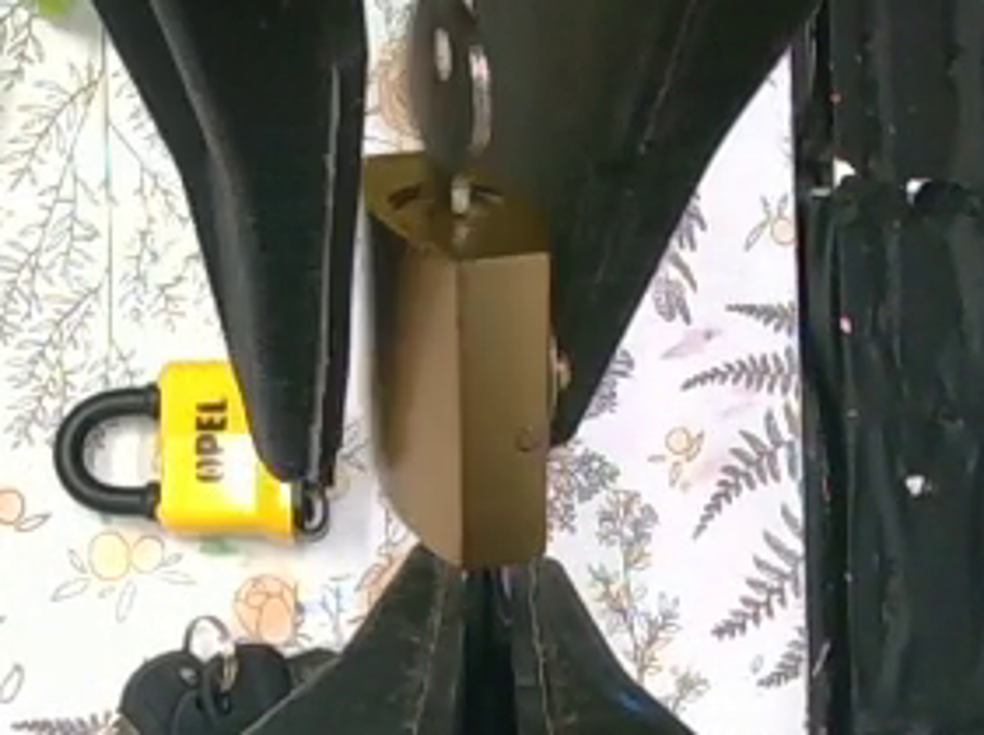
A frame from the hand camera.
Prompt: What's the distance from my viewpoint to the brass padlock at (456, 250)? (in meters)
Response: 0.099m

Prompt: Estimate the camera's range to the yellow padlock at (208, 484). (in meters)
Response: 0.344m

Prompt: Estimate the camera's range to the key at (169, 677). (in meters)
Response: 0.356m

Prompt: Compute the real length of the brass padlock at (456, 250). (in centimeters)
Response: 3.0cm

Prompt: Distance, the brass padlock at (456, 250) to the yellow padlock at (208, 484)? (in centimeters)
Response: 25.7cm

